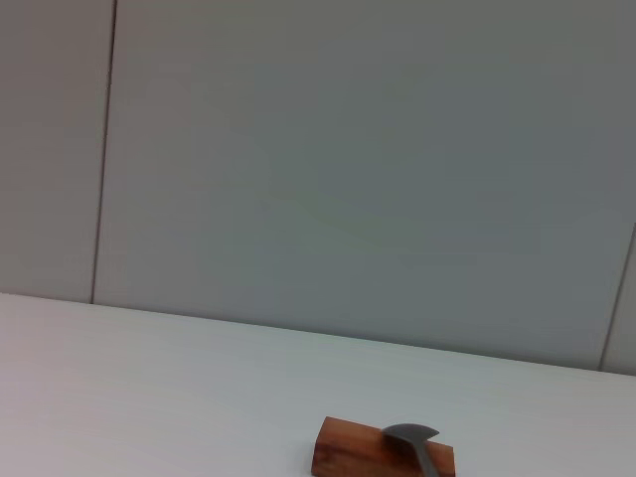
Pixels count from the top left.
Along the camera's viewing axis, the grey wall panels at pixel (348, 170) is 442 mm out.
Along the camera's viewing axis, the spot at pixel (104, 178) is 435 mm out.
Along the camera's viewing axis, the spot at pixel (507, 16) is 425 mm out.
